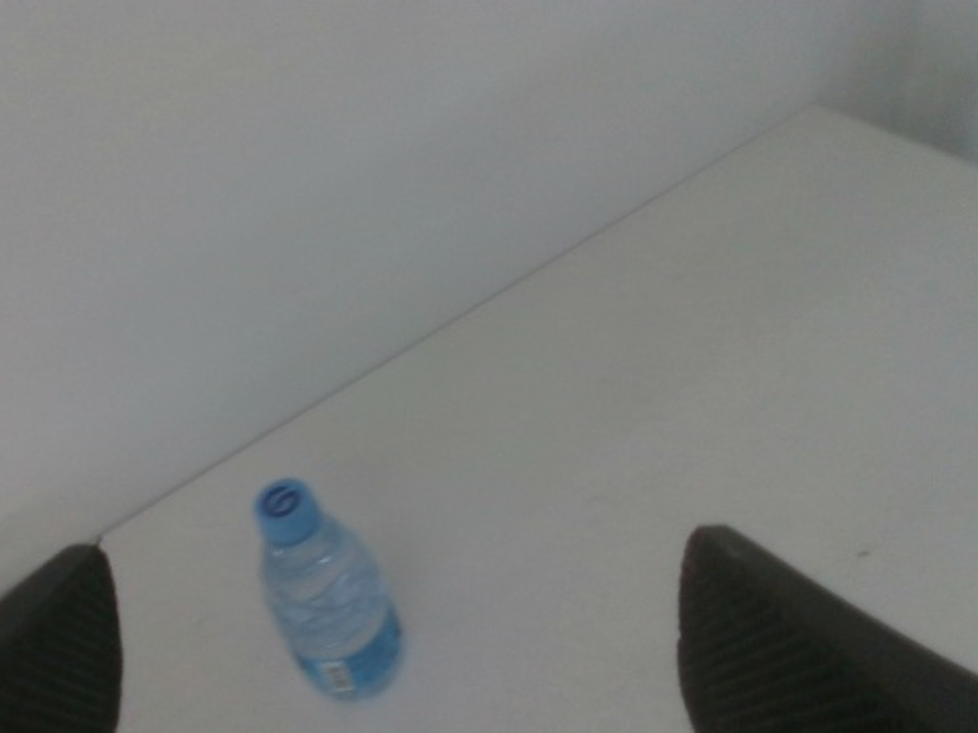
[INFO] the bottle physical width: 6 cm.
